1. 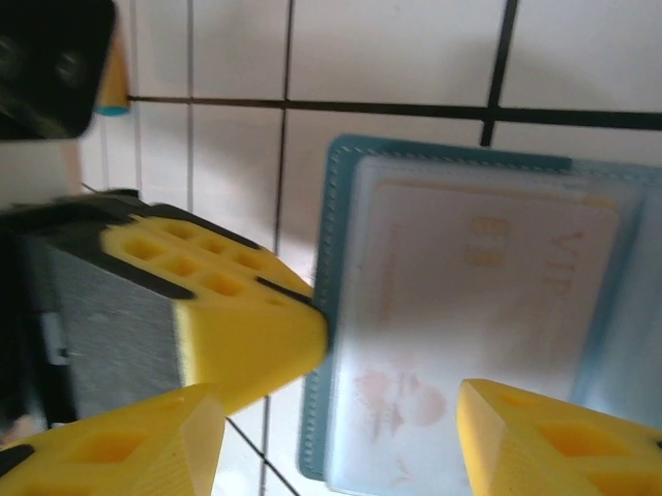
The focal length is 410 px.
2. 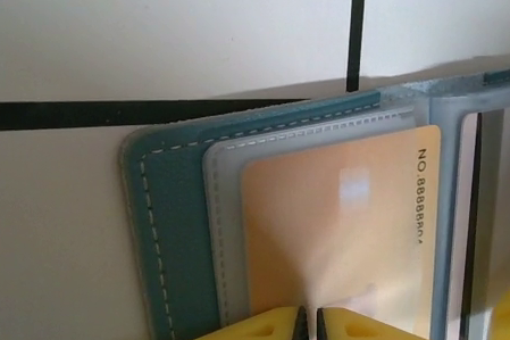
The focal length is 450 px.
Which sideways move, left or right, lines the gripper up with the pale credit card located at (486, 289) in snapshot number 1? right
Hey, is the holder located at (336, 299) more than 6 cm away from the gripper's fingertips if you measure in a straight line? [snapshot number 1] no
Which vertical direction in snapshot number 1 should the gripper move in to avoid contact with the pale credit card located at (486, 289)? down
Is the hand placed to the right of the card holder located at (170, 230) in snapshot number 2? yes
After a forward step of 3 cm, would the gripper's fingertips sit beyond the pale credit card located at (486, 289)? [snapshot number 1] yes
